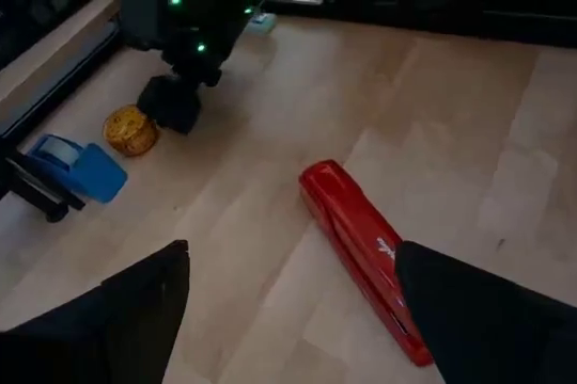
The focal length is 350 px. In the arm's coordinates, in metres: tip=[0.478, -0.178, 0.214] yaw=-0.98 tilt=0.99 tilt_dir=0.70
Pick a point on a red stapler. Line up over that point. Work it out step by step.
Red stapler: at (363, 238)
Going straight down, the gripper lands at: (316, 368)
Error right in the image ≈ 0.046 m
Error up in the image ≈ 0.083 m
Image right, in the arm's axes = (cos(yaw), sin(yaw)) = (cos(-0.98), sin(-0.98)) = (0.557, -0.830)
Image up, in the arm's axes = (-sin(yaw), cos(yaw)) = (0.830, 0.557)
Move = error right × image right + error up × image up = 0.046 × (0.557, -0.830) + 0.083 × (0.830, 0.557) = (0.095, 0.008) m
Goal = tip + move = (0.478, -0.178) + (0.095, 0.008) = (0.573, -0.170) m
Distance to move = √(0.095² + 0.008²) = 0.095 m
Lined up to begin with (within 0.02 m)? 0.095 ≥ 0.02, so no
